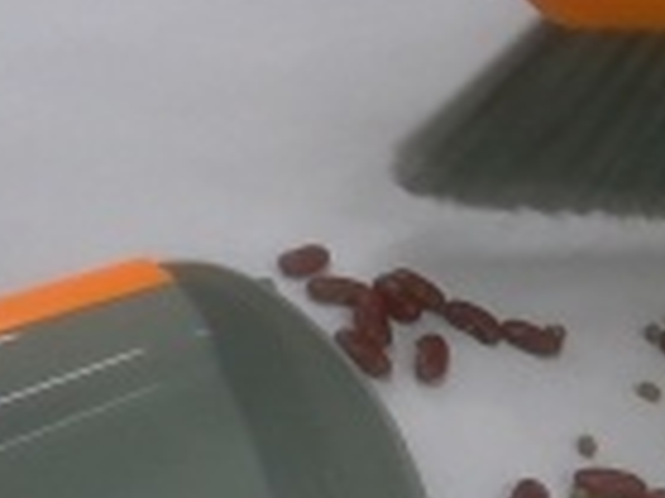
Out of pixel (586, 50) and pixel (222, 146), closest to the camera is pixel (586, 50).
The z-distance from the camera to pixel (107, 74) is 13.1 inches.
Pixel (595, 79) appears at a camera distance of 10.8 inches.
